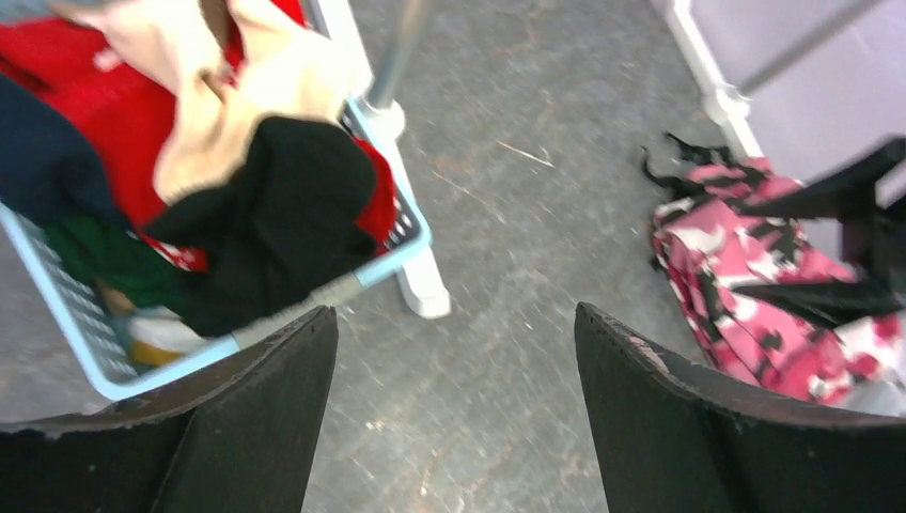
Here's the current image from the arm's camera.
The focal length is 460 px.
the blue basket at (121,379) lateral offset from jaws - left 18 cm
the metal pole at (388,86) lateral offset from jaws - left 5 cm
depth to the blue basket - 24 cm
